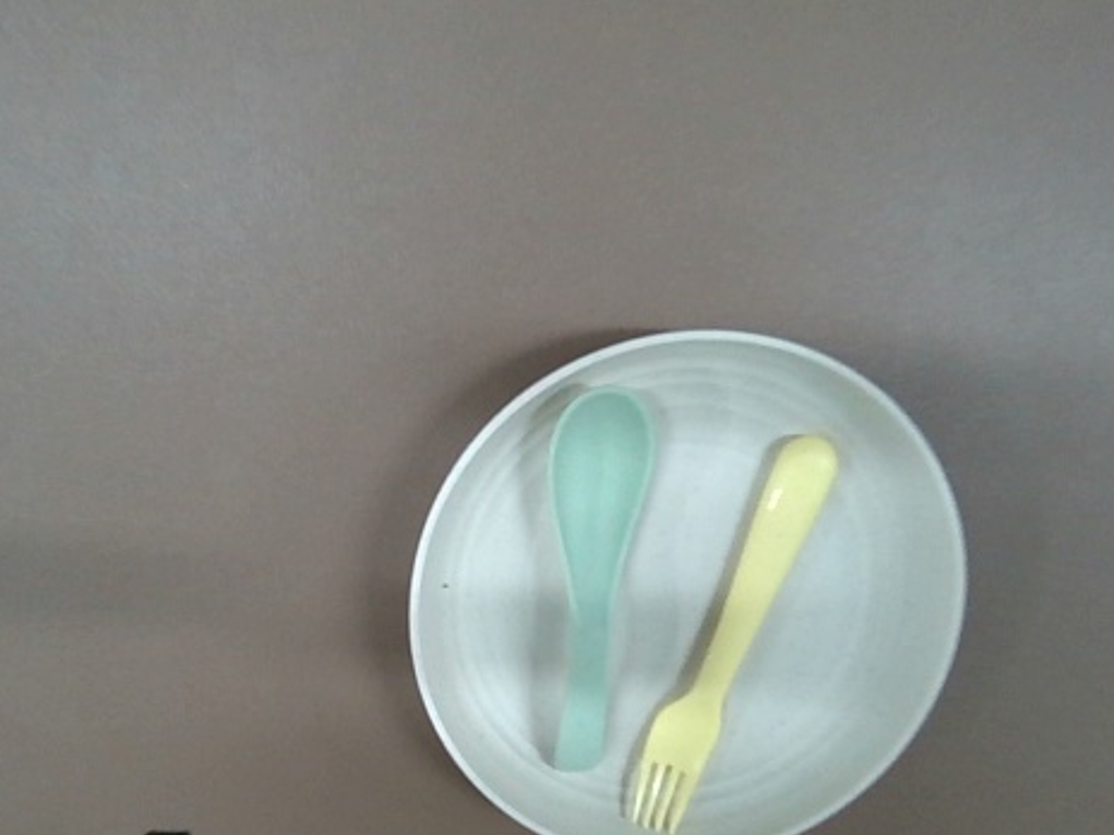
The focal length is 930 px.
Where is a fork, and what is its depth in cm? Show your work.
Position in the image: (683, 733)
Edge pixels: (642, 826), (817, 434)
Apparent span = √((817 − 642)² + (826 − 434)²) = 429 px
Physical span ≈ 16.3 cm
Distance from the camera = focal length × physical span / apparent span = 930 × 16.3 / 429 = 35.3 cm
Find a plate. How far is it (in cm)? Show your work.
Position in the image: (843, 673)
Edge pixels: (411, 598), (963, 598)
Apparent span = 963 − 411 = 552 px
Physical span ≈ 19.9 cm
Distance from the camera = focal length × physical span / apparent span = 930 × 19.9 / 552 = 33.5 cm
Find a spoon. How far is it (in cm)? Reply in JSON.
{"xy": [603, 435], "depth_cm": 31.4}
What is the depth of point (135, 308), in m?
0.309
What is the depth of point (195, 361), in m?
0.315
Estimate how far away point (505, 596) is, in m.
0.342
